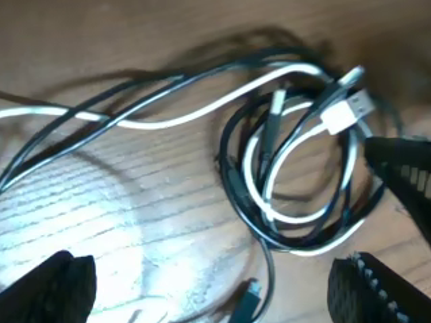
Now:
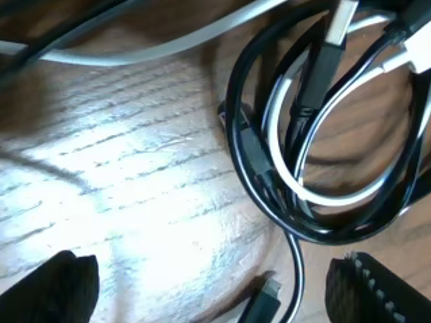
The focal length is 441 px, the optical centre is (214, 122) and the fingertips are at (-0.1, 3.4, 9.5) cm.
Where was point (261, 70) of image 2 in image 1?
[240, 136]
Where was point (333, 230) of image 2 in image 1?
[295, 245]
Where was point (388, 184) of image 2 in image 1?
[330, 209]
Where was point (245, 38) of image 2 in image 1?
[228, 115]
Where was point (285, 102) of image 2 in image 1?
[254, 152]
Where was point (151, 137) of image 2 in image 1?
[175, 174]
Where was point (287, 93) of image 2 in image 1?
[255, 147]
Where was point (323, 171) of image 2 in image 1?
[285, 204]
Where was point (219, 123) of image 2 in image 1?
[215, 167]
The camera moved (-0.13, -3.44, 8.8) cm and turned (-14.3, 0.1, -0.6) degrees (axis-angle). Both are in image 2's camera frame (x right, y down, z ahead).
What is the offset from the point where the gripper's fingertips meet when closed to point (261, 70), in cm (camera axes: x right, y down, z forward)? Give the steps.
Same point in image 1: (240, 136)
Lens distortion: small
Corrected for the turn = (240, 136) rotated by (14.3, -0.1, 0.6) degrees = (240, 25)
Shift in y = 25 - 70 = -45 px
Pixels from centre = 25 - 122 = -97 px
Depth = (focal length × move down - pixels from centre × move ahead) / shift = (441 × (-3.44) - (-97) × 8.8) / (-45) = (-1517.04 - (-853.6)) / (-45) = -663.44 / (-45) = 14.7 cm
Right of the camera = (x - centre x) × depth / focal length = (261 - 214) × 14.7 / 441 = 1.6 cm
Down from the camera = (y - centre y) × depth / focal length = (70 - 122) × 14.7 / 441 = -1.7 cm
From the fingertips = (right, down, depth) - fingertips = (1.6, -1.7, 14.7) - (-0.1, 3.4, 9.5) = (1.7, -5.1, 5.2) cm
Between the fingers? no
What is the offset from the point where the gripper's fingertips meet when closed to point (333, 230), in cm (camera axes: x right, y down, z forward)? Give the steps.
Same point in image 1: (295, 245)
Lens distortion: small
Corrected for the turn = (295, 245) rotated by (14.3, -0.1, 0.6) degrees = (291, 133)
Shift in y = 133 - 230 = -97 px
Pixels from centre = 133 - 122 = 11 px
Depth = (focal length × move down - pixels from centre × move ahead) / shift = (441 × (-3.44) - 11 × 8.8) / (-97) = (-1517.04 - 96.8) / (-97) = -1613.84 / (-97) = 16.6 cm
Right of the camera = (x - centre x) × depth / focal length = (333 - 214) × 16.6 / 441 = 4.5 cm
Down from the camera = (y - centre y) × depth / focal length = (230 - 122) × 16.6 / 441 = 4.1 cm
From the fingertips = (right, down, depth) - fingertips = (4.5, 4.1, 16.6) - (-0.1, 3.4, 9.5) = (4.6, 0.7, 7.1) cm
Between the fingers? no
